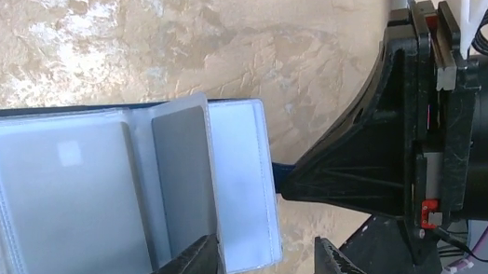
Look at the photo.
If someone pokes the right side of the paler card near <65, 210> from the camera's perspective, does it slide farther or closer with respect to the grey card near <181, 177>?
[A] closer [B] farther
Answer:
[B]
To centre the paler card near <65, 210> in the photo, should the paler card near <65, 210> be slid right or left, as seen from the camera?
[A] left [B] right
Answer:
[B]
